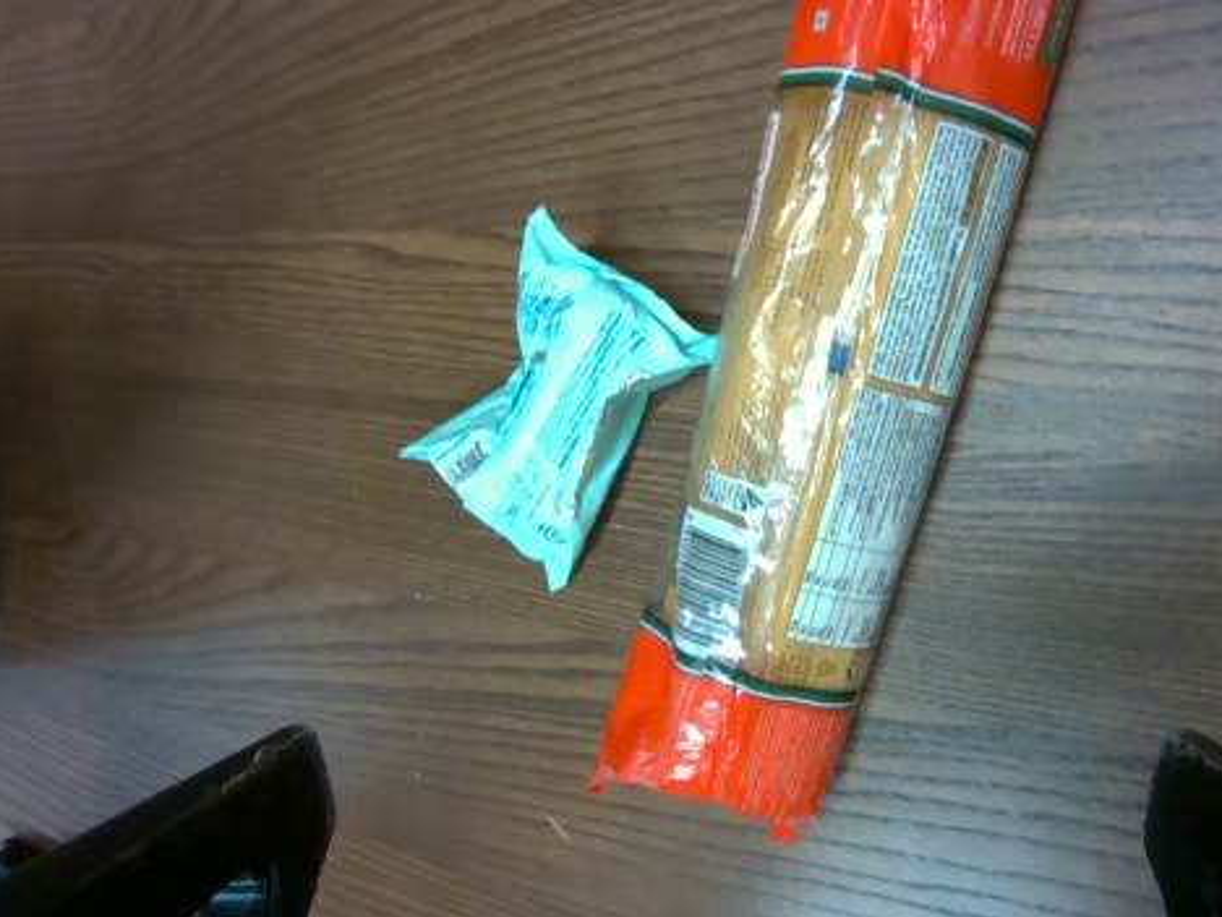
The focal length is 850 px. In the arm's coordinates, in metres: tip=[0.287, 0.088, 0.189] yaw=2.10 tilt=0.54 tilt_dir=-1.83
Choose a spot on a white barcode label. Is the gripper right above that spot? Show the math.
White barcode label: pixel (716, 557)
Spot straight below the gripper: (974, 545)
Error right in the picture ≈ -0.072 m
Error up in the picture ≈ -0.002 m
Picture right, in the arm's axes = (cos(yaw), sin(yaw)) = (cos(2.10), sin(2.10)) = (-0.505, 0.863)
Picture up, in the arm's axes = (-sin(yaw), cos(yaw)) = (-0.863, -0.505)
Move = error right × picture right + error up × picture up = -0.072 × (-0.505, 0.863) + (-0.002) × (-0.863, -0.505) = (0.038, -0.061) m
Target = tip + move = (0.287, 0.088) + (0.038, -0.061) = (0.325, 0.027) m
Distance to move = √(0.038² + (-0.061)²) = 0.072 m
Lined up (within 0.02 m)? 0.072 ≥ 0.02, so no
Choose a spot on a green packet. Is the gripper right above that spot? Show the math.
Green packet: pixel (528, 453)
Spot straight below the gripper: (974, 545)
Error right in the picture ≈ -0.156 m
Error up in the picture ≈ 0.029 m
Picture right, in the arm's axes = (cos(yaw), sin(yaw)) = (cos(2.10), sin(2.10)) = (-0.505, 0.863)
Picture up, in the arm's axes = (-sin(yaw), cos(yaw)) = (-0.863, -0.505)
Move = error right × picture right + error up × picture up = -0.156 × (-0.505, 0.863) + 0.029 × (-0.863, -0.505) = (0.054, -0.149) m
Target = tip + move = (0.287, 0.088) + (0.054, -0.149) = (0.341, -0.061) m
Distance to move = √(0.054² + (-0.149)²) = 0.158 m
Lined up (within 0.02 m)? 0.158 ≥ 0.02, so no
